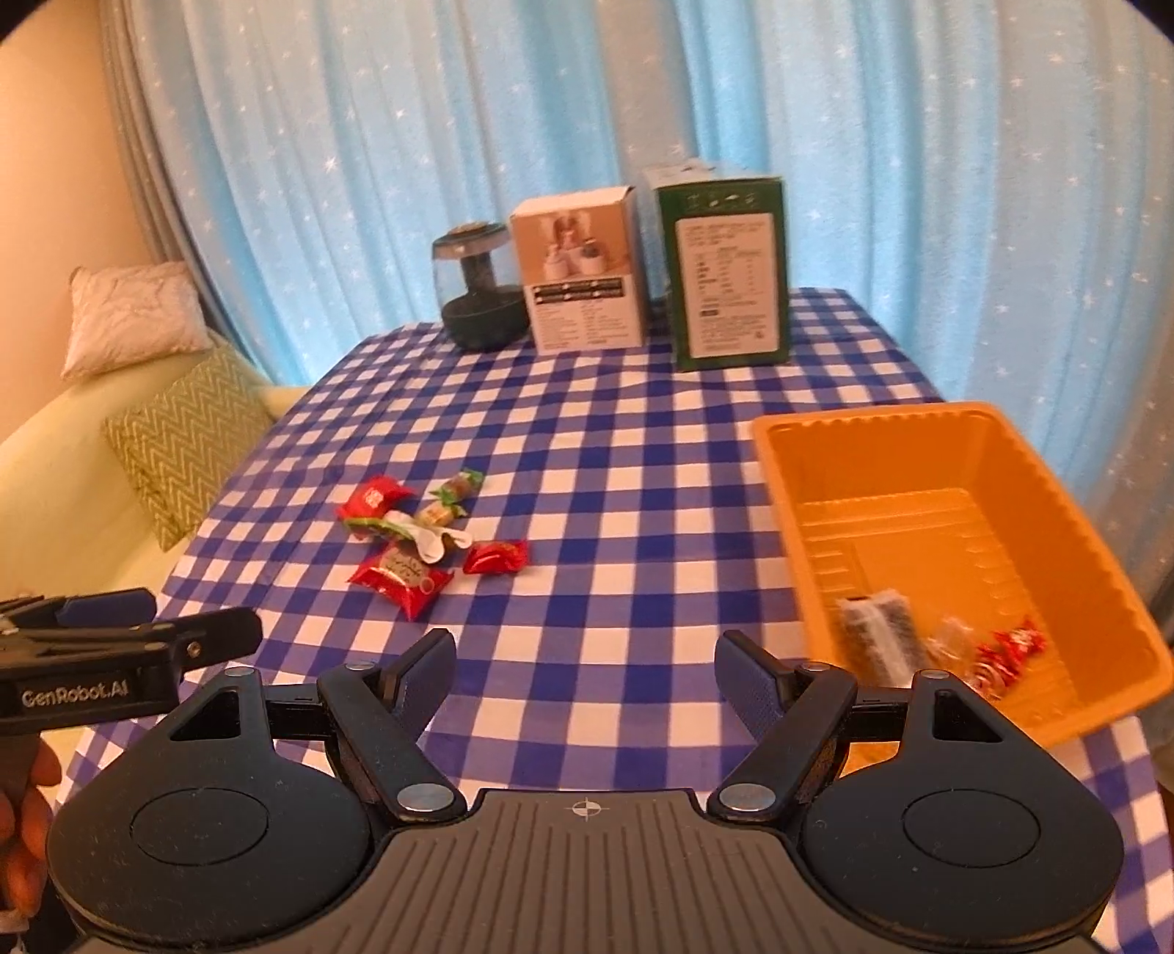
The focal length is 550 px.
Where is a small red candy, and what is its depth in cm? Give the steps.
Pixel: (499, 555)
Endpoints: (465, 558), (527, 556)
Size in pixels = √((527 - 465)² + (558 - 556)²) = 62 px
Actual size ≈ 4.5 cm
Depth = focal length × actual size / size in pixels = 550 × 4.5 / 62 = 39.9 cm
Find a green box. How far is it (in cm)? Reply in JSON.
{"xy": [723, 220], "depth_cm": 46.4}
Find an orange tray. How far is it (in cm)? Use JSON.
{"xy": [931, 501], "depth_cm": 36.8}
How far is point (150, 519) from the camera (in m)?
1.09
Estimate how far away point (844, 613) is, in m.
0.29
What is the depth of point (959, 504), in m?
0.36
